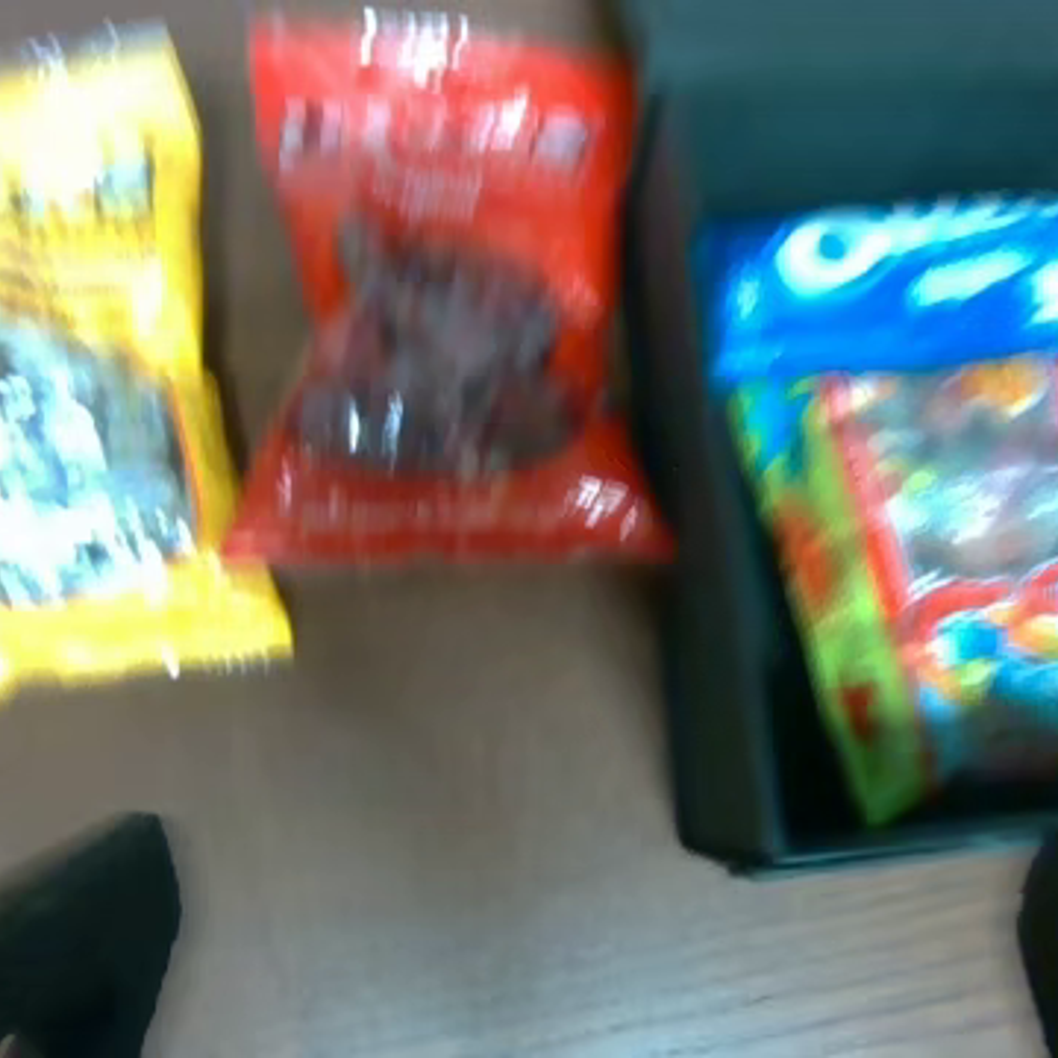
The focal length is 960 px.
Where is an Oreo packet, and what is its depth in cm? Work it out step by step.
Location: (953, 280)
Opposite edges: (997, 199), (1012, 351)
Span in pixels = sqrt((1012 - 997)^2 + (351 - 199)^2) = 153 px
True span ≈ 4.4 cm
Depth = focal length * true span / span in pixels = 960 * 4.4 / 153 = 27.6 cm
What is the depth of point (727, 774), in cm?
20.4
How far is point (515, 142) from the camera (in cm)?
27.2
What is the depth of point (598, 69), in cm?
28.6
